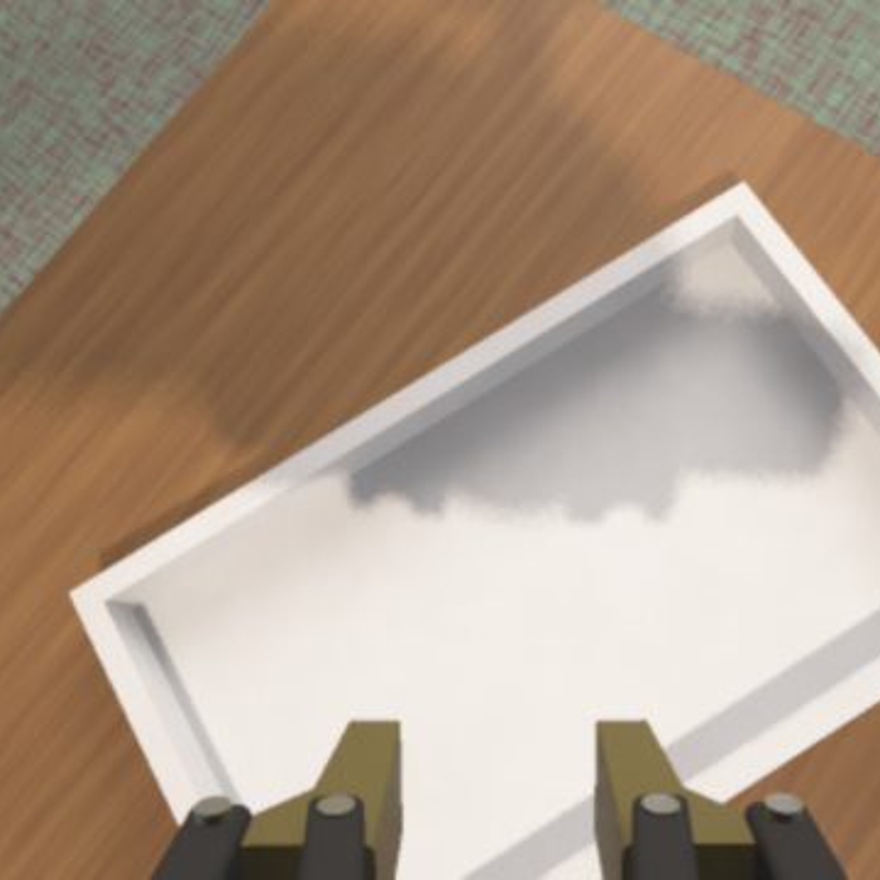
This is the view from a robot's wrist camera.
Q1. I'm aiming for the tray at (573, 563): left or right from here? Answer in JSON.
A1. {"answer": "right"}

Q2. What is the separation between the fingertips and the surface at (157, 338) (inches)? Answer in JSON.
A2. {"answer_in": 7.7}

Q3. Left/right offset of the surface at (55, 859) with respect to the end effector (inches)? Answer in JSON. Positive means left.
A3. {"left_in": 4.5}

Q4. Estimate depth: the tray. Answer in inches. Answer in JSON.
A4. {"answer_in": 10.8}

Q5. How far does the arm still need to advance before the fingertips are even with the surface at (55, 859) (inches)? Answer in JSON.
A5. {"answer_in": 3.9}

